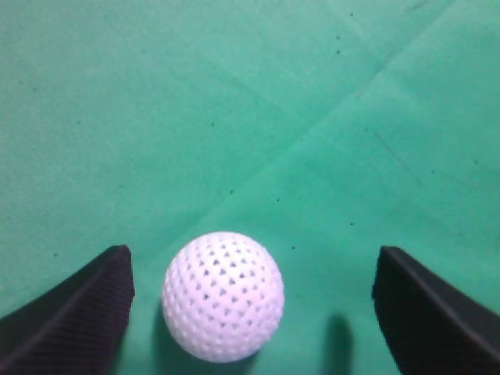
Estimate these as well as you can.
(1) Which way is the dimpled white ball from the hand, and how far along each of the hand's axes in cm? Answer in a sentence.
Solution: 1.0 centimetres left, 0.1 centimetres down and 1.0 centimetres back to get there.
